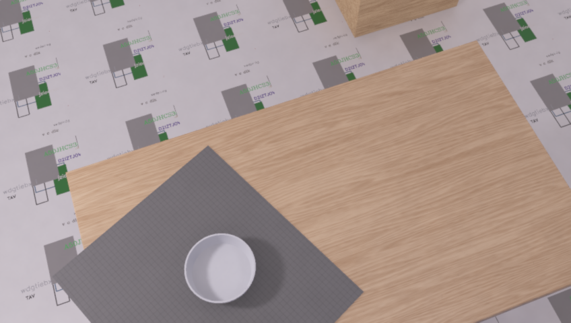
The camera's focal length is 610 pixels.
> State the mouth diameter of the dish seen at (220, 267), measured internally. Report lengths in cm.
11.9
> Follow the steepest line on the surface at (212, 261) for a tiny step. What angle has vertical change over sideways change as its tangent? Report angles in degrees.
0
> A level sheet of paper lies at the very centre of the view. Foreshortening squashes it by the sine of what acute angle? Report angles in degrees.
64
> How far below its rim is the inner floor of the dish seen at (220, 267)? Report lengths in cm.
3.0
